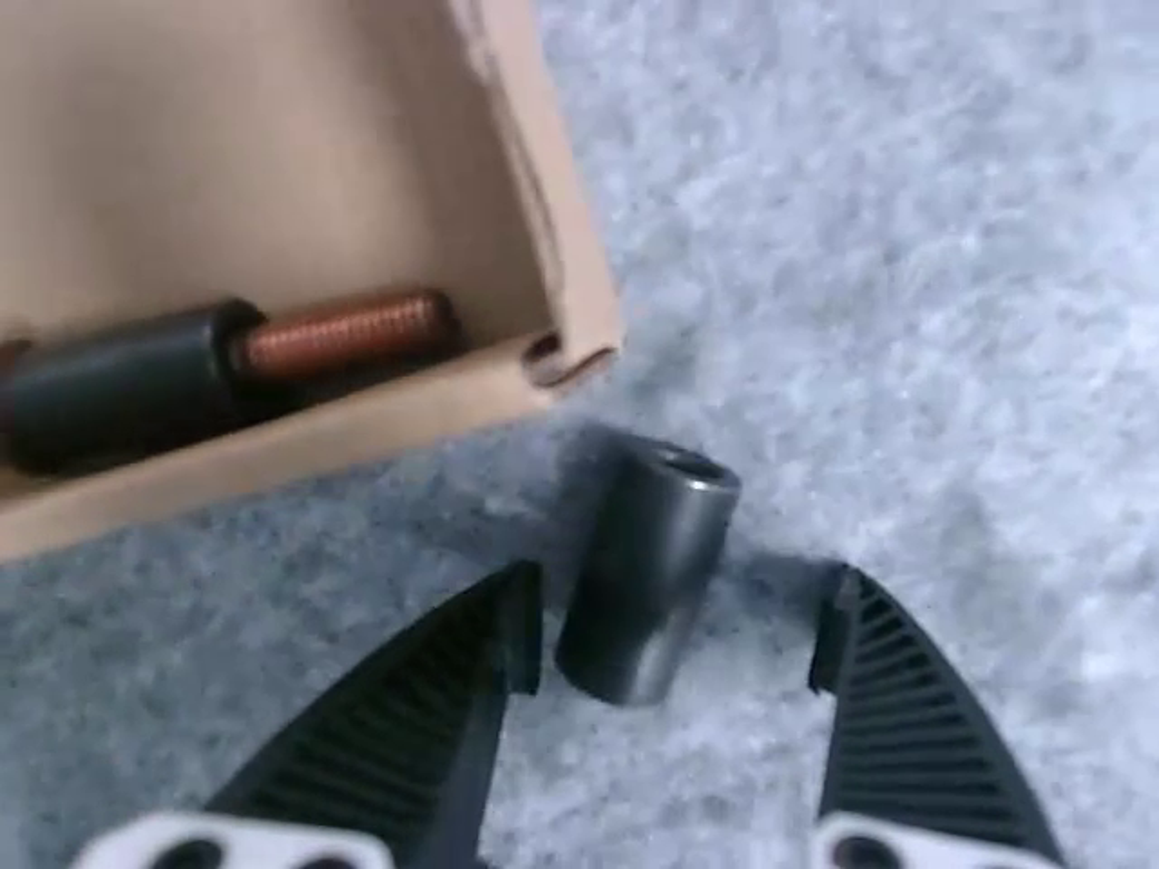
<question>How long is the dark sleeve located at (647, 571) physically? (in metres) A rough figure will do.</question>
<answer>about 0.04 m</answer>
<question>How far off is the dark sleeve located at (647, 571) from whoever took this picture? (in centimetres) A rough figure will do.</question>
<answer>about 11 cm</answer>
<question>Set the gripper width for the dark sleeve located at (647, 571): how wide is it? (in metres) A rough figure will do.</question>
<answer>about 0.02 m</answer>
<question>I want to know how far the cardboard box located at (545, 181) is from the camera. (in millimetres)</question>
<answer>about 70 mm</answer>
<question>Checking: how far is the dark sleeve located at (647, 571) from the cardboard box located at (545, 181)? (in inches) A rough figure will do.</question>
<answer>about 2 in</answer>
